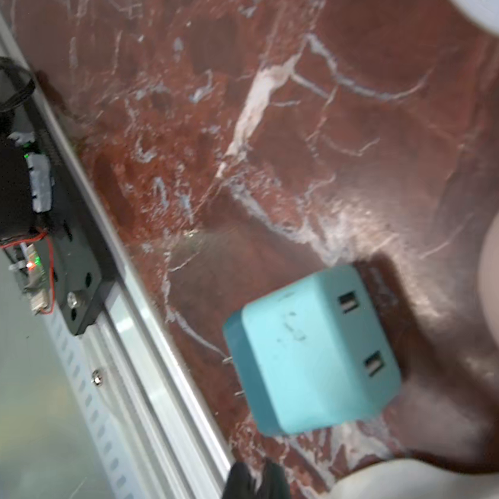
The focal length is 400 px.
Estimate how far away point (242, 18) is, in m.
0.152
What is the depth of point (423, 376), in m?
0.121
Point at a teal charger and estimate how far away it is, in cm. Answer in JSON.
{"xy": [315, 362], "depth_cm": 11.5}
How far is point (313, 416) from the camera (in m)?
0.117
